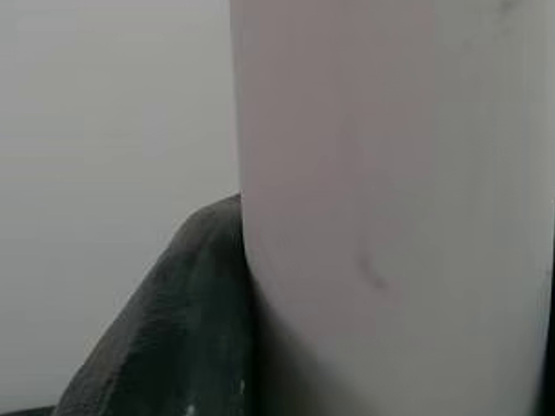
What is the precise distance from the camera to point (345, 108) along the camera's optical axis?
0.061 meters

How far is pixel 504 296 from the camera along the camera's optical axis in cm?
6.4

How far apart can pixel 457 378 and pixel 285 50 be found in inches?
1.28

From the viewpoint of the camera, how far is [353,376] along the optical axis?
6.6 centimetres

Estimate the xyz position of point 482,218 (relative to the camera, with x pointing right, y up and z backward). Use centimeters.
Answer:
(1.8, -0.1, -6.2)

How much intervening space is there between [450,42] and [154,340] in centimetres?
3.5

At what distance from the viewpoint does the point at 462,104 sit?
0.060m

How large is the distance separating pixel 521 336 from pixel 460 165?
17 mm

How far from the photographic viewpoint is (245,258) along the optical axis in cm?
7.5

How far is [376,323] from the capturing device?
0.064 m

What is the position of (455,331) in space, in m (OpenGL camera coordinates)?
(0.016, -0.011, -0.064)

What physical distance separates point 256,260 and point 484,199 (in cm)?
2.2

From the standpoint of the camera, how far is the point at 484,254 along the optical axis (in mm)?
63

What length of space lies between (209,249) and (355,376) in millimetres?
19

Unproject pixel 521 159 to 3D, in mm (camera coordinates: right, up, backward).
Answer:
(21, 4, -63)

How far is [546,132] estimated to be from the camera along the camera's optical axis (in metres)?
0.065

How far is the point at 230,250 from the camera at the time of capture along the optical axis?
74 mm
